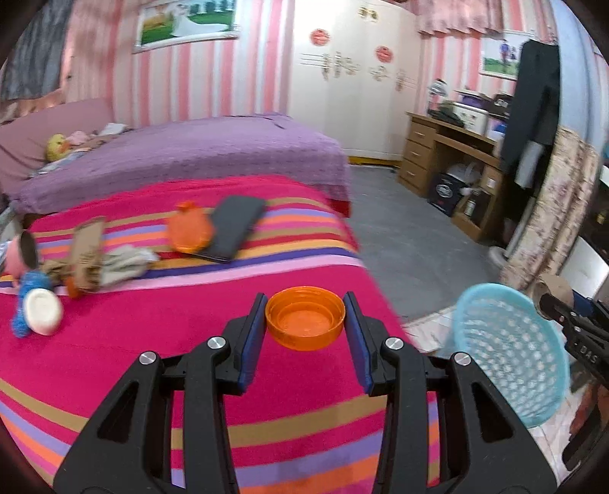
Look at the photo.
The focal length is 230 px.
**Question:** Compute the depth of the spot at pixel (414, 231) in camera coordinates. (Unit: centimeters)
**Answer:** 142.0

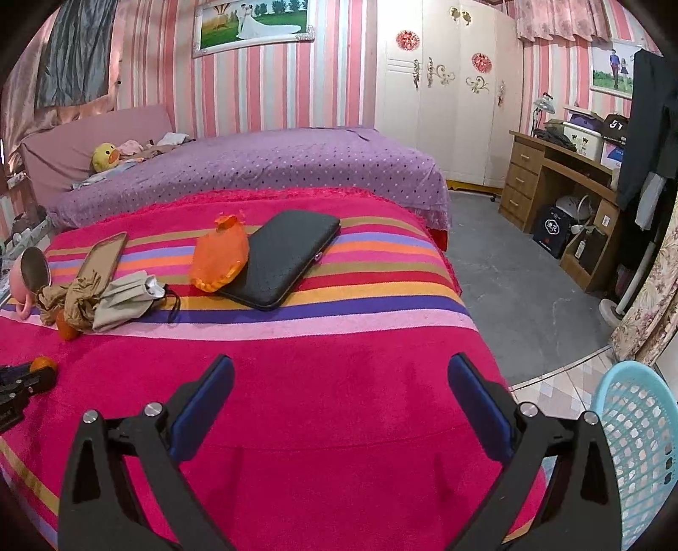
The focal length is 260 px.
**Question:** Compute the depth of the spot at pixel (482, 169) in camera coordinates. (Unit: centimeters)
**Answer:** 217.1

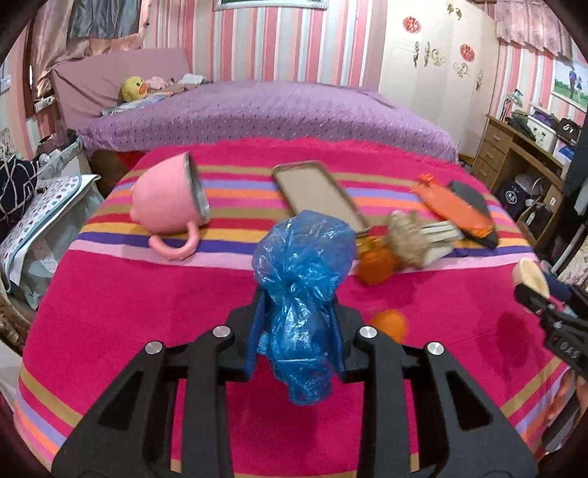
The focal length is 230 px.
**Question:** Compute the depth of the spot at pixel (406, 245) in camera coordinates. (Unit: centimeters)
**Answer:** 17.1

